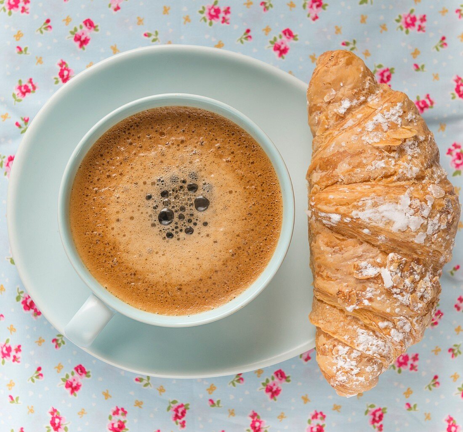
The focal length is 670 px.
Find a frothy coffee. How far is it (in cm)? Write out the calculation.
Position in the image: (175, 210)
Edges: (70, 215), (281, 204)
Size in pixels = √((281 − 70)² + (215 − 204)²) = 211 px
Actual size ≈ 9.1 cm
Distance from the camera = focal length × actual size / size in pixels = 670 × 9.1 / 211 = 28.9 cm
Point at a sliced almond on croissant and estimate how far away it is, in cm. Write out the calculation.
Position in the image: (401, 133)
Edges: (387, 133), (417, 133)
Size in pixels = 417 − 387 = 30 px
Actual size ≈ 1.2 cm
Distance from the camera = focal length × actual size / size in pixels = 670 × 1.2 / 30 = 26.8 cm
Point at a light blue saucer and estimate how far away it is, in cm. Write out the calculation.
Position in the image: (51, 263)
Edges: (120, 54), (213, 374)
Size in pixels = √((213 − 120)² + (374 − 54)²) = 333 px
Actual size ≈ 15.1 cm
Distance from the camera = focal length × actual size / size in pixels = 670 × 15.1 / 333 = 30.4 cm
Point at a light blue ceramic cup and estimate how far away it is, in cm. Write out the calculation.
Position in the image: (113, 304)
Edges: (73, 341), (246, 117)
Size in pixels = √((246 − 73)² + (341 − 117)²) = 283 px
Actual size ≈ 11.8 cm
Distance from the camera = focal length × actual size / size in pixels = 670 × 11.8 / 283 = 27.9 cm
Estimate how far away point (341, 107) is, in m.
0.288
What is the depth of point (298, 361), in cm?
34.3
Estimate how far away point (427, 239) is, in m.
0.278
